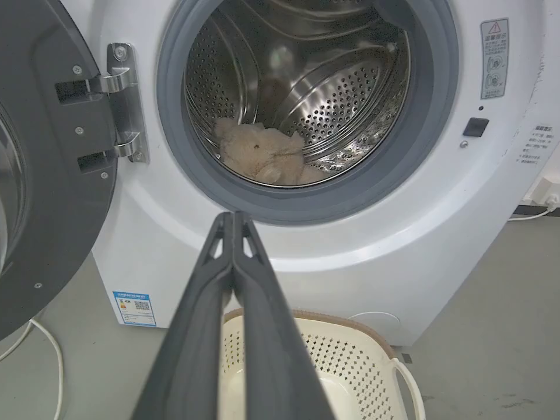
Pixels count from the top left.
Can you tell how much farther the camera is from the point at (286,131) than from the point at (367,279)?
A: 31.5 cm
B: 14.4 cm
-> A: 31.5 cm
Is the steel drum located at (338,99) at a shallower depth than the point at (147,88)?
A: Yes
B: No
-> B: No
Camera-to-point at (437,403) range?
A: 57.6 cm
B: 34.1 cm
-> A: 57.6 cm
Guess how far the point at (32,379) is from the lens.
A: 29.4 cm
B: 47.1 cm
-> B: 47.1 cm
